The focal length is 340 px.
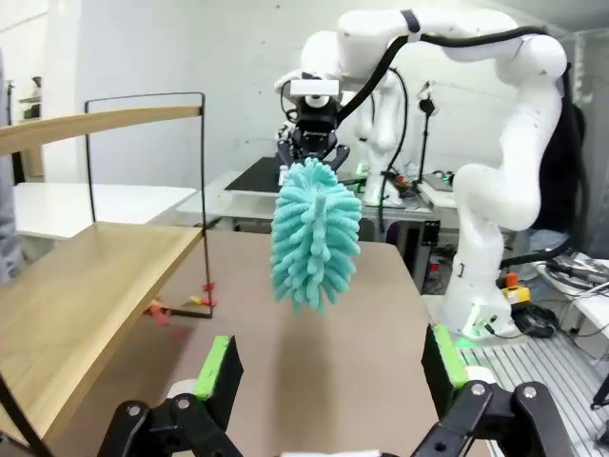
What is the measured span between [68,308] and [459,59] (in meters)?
0.746

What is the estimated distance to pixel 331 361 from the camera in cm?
47.6

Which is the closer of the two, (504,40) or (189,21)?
(504,40)

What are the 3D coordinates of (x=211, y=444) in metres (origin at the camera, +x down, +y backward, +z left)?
(0.053, -0.079, 0.027)

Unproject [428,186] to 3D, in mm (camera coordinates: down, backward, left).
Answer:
(-376, -2040, -730)

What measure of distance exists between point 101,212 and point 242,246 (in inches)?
23.33

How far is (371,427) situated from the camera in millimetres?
366

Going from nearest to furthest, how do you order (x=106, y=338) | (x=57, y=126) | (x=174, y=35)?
(x=57, y=126) → (x=106, y=338) → (x=174, y=35)

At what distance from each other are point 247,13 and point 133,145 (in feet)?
5.717

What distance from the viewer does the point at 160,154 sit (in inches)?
100.00

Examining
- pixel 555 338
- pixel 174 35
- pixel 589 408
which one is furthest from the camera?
pixel 174 35

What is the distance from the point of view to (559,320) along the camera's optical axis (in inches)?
30.61

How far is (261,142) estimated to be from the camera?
3.221 m

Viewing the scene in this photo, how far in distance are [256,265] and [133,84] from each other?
6.626 ft

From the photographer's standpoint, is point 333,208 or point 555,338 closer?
point 333,208

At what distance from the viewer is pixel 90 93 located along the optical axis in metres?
1.524

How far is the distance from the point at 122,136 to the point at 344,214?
225.0 centimetres

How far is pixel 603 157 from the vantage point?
2.118m

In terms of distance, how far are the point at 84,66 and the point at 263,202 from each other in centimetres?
131.7

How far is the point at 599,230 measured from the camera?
217.8cm

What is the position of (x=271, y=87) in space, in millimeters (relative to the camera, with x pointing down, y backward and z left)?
(-1512, -3018, 379)

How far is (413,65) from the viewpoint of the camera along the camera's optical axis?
2.787m

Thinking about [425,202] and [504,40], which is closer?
[504,40]
